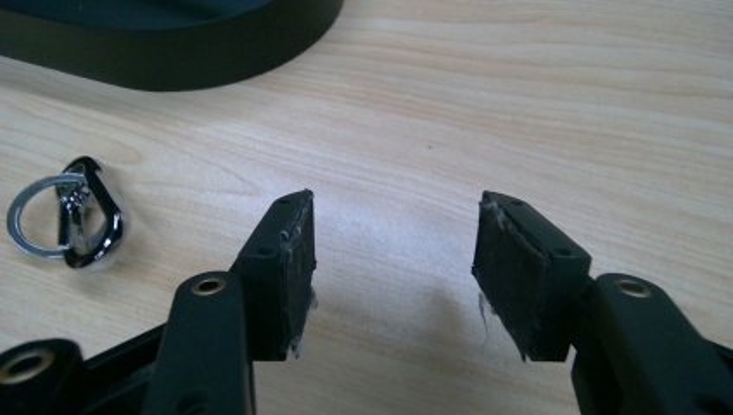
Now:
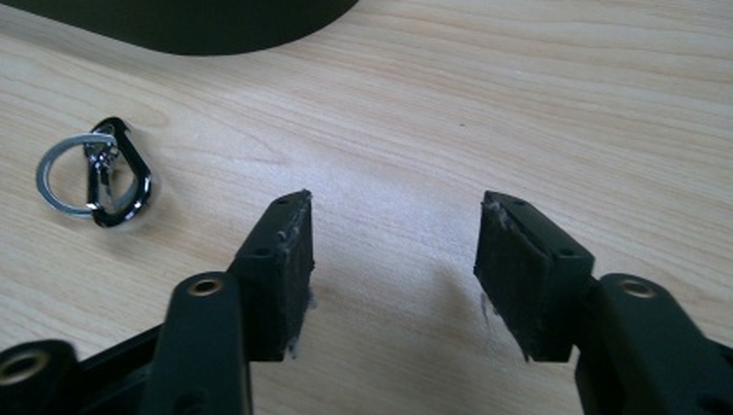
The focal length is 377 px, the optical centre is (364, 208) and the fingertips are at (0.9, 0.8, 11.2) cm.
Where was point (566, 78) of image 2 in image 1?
[529, 97]
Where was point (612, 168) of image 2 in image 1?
[577, 183]
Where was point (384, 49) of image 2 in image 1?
[353, 77]
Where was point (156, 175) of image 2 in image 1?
[126, 213]
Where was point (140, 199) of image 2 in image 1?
[109, 238]
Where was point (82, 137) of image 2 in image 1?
[53, 178]
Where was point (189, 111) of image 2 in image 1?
[162, 146]
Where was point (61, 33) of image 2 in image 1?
[35, 76]
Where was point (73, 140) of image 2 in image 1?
[44, 182]
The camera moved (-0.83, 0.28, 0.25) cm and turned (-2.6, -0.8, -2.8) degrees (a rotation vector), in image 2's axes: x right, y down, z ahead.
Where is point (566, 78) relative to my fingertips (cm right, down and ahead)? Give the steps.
In image 1: (529, 97)
Lens distortion: small
Corrected for the turn = (529, 97) rotated by (2.6, 0.8, 2.8) degrees = (543, 86)
Parallax in x = 543 - 566 = -23 px
Pixels from centre = 543 - 364 = 179 px
Depth = (focal length * move right - pixels from centre * move ahead) / parallax = (377 * (-0.83) - 179 * 0.25) / (-23) = (-312.91 - 44.75) / (-23) = -357.66 / (-23) = 15.6 cm
Right of the camera = (x - centre x) * depth / focal length = (566 - 364) * 15.6 / 377 = 8.4 cm
Down from the camera = (y - centre y) * depth / focal length = (78 - 208) * 15.6 / 377 = -5.4 cm
From the fingertips = (right, down, depth) - fingertips = (8.4, -5.4, 15.6) - (0.9, 0.8, 11.2) = (7.5, -6.2, 4.4) cm
If I closed now, would that point be between the fingertips? no
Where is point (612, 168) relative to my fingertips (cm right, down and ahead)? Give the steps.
In image 1: (577, 183)
Lens distortion: small
Corrected for the turn = (577, 183) rotated by (2.6, 0.8, 2.8) degrees = (586, 176)
Parallax in x = 586 - 612 = -26 px
Pixels from centre = 586 - 364 = 222 px
Depth = (focal length * move right - pixels from centre * move ahead) / parallax = (377 * (-0.83) - 222 * 0.25) / (-26) = (-312.91 - 55.5) / (-26) = -368.41 / (-26) = 14.2 cm
Right of the camera ≈ 9.5 cm
Down from the camera ≈ -1.5 cm
From the fingertips = (right, down, depth) - fingertips = (9.5, -1.5, 14.2) - (0.9, 0.8, 11.2) = (8.6, -2.3, 3.0) cm
If I closed now, would that point be between the fingertips? no
